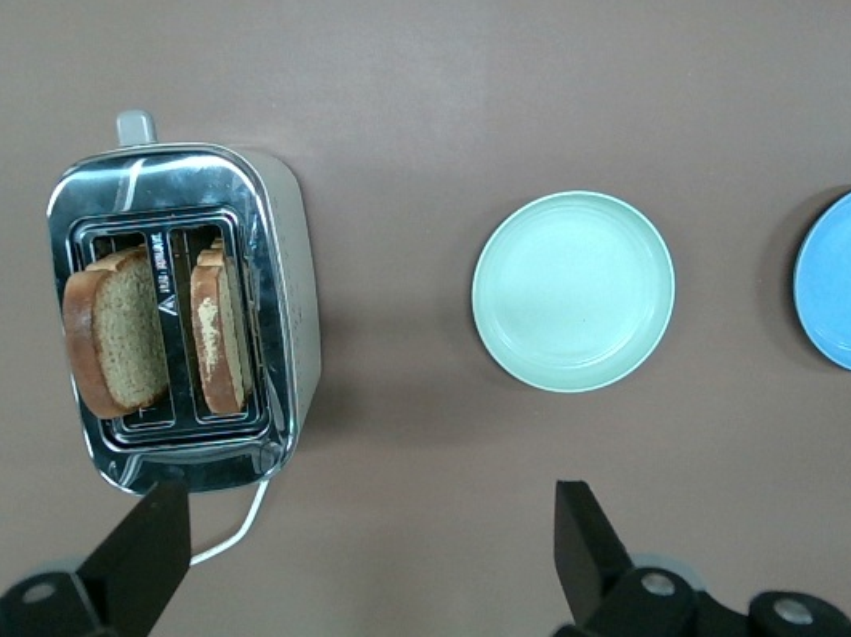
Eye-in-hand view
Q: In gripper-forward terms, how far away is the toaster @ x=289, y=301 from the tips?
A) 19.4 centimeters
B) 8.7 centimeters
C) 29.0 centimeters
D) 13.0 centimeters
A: C
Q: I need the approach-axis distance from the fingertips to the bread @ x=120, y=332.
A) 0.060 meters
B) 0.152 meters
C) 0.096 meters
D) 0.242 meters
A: D
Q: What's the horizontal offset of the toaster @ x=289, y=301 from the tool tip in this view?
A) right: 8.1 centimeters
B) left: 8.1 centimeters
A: B
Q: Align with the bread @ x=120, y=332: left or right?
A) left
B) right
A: A
